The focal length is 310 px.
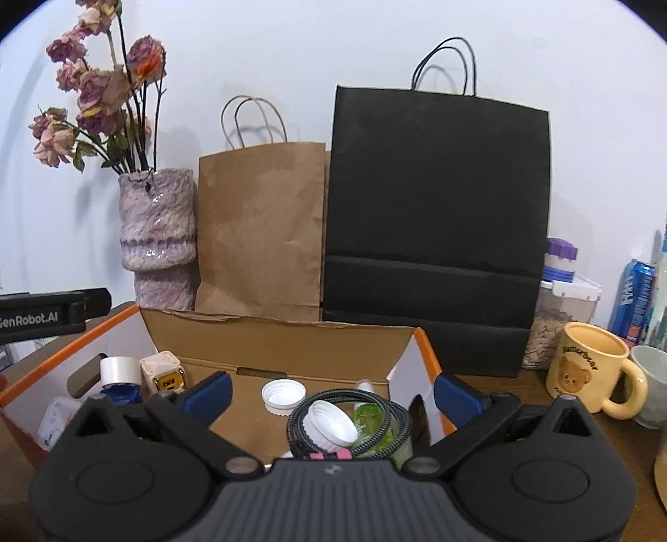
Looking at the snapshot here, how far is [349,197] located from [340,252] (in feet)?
0.200

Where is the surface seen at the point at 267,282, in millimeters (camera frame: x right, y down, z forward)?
(-88, -24, 397)

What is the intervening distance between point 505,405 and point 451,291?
258mm

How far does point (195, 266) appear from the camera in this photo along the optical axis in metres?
0.467

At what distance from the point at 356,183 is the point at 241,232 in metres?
0.174

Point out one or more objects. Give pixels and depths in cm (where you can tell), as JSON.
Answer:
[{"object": "black bag", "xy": [433, 225], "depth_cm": 30.6}, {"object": "coiled cable", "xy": [375, 410]}, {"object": "open cardboard box", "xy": [292, 337], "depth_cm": 31.0}, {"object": "white cap", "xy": [329, 423], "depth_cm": 20.6}, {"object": "yellow mug", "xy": [592, 371], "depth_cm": 23.4}]

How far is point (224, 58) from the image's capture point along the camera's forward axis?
0.374 m

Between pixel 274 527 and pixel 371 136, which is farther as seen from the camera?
pixel 371 136

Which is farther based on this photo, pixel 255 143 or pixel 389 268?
pixel 255 143

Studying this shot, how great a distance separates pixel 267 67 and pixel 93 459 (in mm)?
516

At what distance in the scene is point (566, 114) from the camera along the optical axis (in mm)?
307

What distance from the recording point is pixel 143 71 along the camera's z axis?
0.650ft

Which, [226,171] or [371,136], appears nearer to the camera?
[371,136]

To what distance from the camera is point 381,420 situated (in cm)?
22.3

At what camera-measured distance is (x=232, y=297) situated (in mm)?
423

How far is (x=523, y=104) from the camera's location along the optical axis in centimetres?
32.2

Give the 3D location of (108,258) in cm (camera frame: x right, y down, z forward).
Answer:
(-49.8, -9.3, 54.5)

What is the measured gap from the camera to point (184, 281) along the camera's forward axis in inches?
17.37
